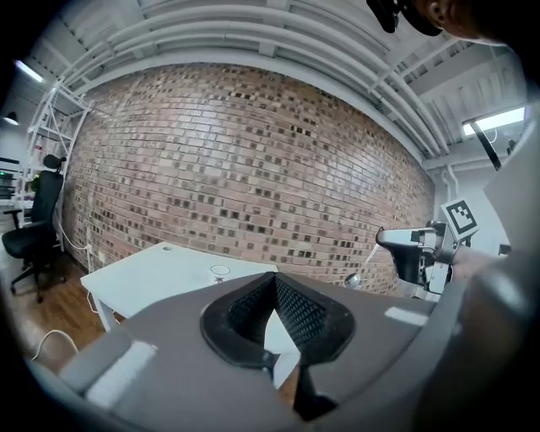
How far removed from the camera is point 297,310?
72 mm

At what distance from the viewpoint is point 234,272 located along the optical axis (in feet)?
2.130

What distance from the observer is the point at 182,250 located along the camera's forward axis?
70.1cm

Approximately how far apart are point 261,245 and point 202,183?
56.6 centimetres

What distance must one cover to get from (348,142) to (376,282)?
58.40 inches

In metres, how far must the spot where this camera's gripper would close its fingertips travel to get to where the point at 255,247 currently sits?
0.752

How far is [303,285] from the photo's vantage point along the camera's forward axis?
83 millimetres

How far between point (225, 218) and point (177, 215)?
1.086 feet

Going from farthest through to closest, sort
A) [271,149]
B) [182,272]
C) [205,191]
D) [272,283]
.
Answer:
[271,149]
[205,191]
[182,272]
[272,283]

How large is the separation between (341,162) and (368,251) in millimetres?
865

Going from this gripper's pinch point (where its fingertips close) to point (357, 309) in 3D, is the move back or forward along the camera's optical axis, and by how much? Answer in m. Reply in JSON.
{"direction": "back", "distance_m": 0.060}

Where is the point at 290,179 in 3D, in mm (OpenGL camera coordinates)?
(132, 234, -856)

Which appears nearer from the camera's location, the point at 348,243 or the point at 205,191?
the point at 205,191

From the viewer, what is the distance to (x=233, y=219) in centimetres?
79.8

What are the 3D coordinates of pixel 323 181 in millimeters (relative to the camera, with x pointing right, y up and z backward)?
(390, 236, -901)

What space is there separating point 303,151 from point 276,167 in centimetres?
24.8

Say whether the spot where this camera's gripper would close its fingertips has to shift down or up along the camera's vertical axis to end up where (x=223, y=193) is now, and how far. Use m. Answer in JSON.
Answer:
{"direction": "up", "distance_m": 0.179}

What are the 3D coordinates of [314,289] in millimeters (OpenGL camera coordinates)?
(29, -52, -76)

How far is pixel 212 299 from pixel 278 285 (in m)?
0.054

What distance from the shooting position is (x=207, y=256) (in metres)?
0.744

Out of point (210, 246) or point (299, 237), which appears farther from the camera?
point (299, 237)

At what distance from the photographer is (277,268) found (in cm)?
82.6

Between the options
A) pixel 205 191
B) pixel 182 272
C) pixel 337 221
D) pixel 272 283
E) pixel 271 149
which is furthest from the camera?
pixel 337 221

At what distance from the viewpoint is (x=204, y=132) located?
2.412 ft

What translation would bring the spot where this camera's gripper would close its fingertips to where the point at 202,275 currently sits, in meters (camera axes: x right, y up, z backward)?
(-0.339, -0.248, -0.427)

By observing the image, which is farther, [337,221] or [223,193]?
[337,221]

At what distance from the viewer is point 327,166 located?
2.969 feet
